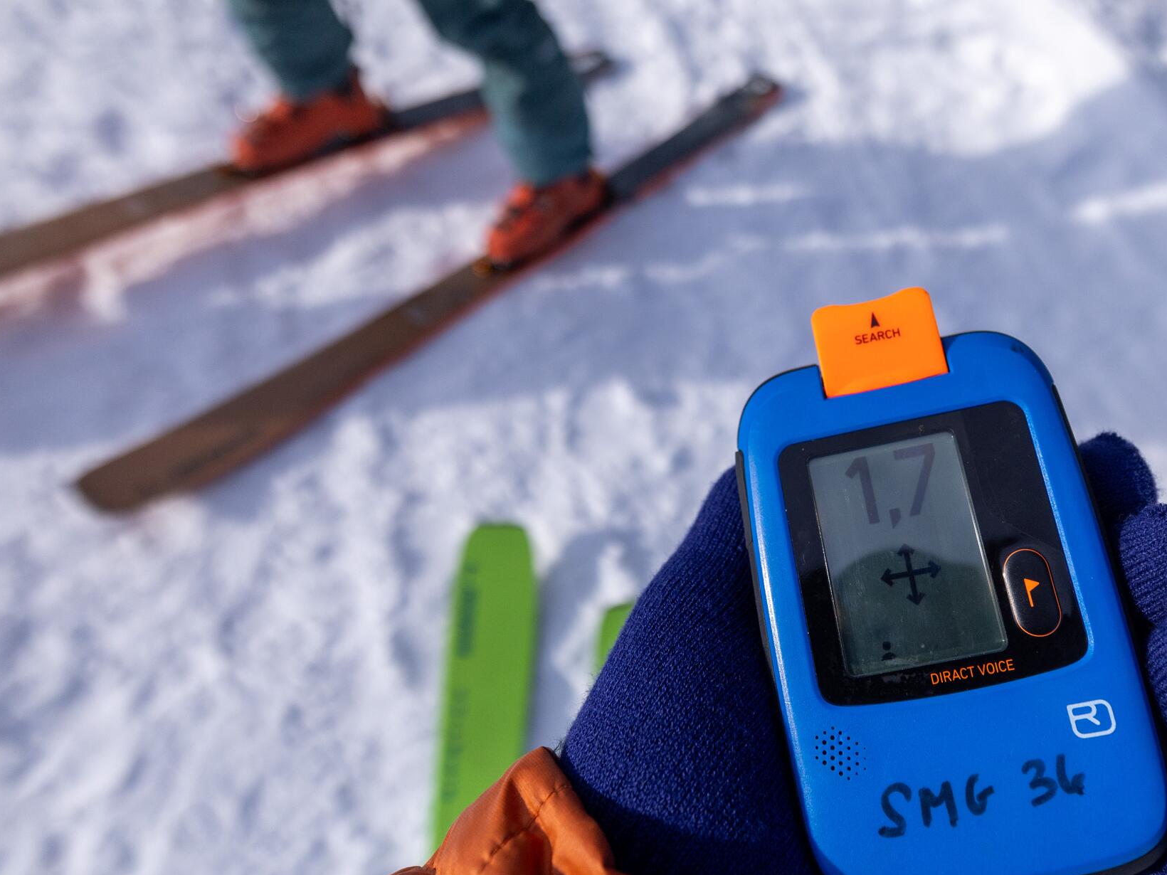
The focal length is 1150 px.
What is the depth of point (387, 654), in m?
1.632
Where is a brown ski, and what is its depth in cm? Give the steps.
Location: (373, 341)
Endpoints: (100, 506), (778, 91)
Size in pixels = √((778 - 100)² + (506 - 91)²) = 795 px
Actual size ≈ 131.8 cm
Depth = focal length × actual size / size in pixels = 1150 × 131.8 / 795 = 190.7 cm
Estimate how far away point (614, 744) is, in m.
1.048
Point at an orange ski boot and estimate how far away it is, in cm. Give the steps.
Location: (305, 128)
Endpoints: (231, 154), (378, 102)
Size in pixels = √((378 - 231)² + (154 - 102)²) = 156 px
Actual size ≈ 30.5 cm
Depth = focal length × actual size / size in pixels = 1150 × 30.5 / 156 = 224.8 cm
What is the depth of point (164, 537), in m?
1.772
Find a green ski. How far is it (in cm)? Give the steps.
Location: (486, 669)
Endpoints: (437, 845), (506, 523)
Size in pixels = √((506 - 437)² + (845 - 523)²) = 329 px
Actual size ≈ 45.5 cm
Depth = focal length × actual size / size in pixels = 1150 × 45.5 / 329 = 159.0 cm
